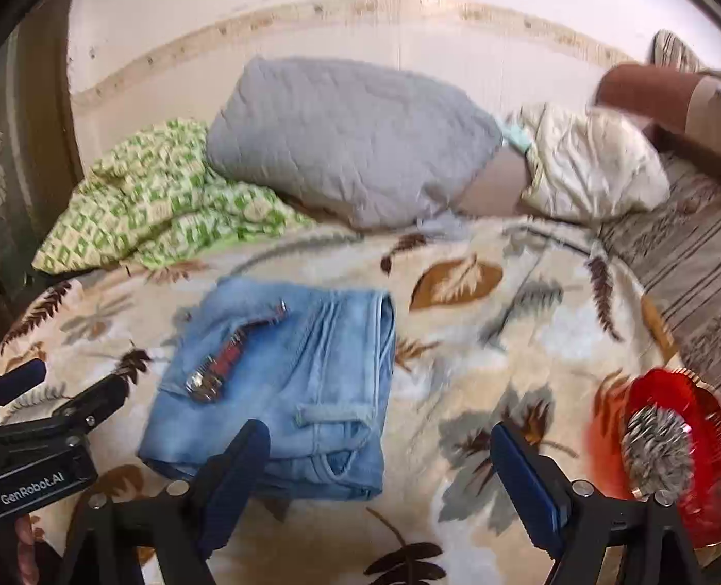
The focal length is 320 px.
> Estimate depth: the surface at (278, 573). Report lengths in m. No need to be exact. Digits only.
0.15
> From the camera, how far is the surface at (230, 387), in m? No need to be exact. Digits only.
0.22
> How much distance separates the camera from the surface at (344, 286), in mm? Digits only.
431
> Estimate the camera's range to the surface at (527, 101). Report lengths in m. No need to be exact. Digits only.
0.74
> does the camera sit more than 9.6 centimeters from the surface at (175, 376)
yes
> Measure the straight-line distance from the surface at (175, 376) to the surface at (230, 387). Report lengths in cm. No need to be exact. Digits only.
6
